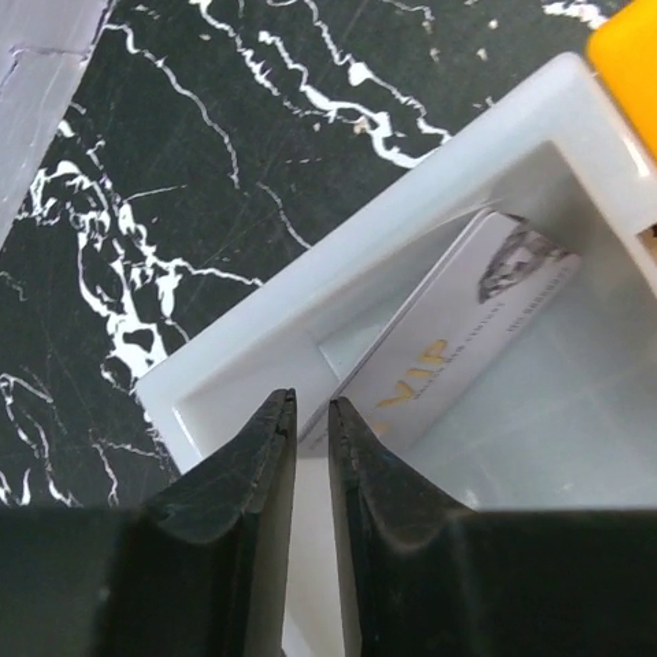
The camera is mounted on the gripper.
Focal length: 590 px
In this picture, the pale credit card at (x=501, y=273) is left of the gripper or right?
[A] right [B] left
A
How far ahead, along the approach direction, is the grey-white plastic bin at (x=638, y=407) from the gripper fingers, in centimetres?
1.0cm
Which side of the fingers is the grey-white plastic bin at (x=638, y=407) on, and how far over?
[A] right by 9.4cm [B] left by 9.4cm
A
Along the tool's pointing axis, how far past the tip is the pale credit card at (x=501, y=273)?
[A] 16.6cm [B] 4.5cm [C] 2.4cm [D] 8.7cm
C
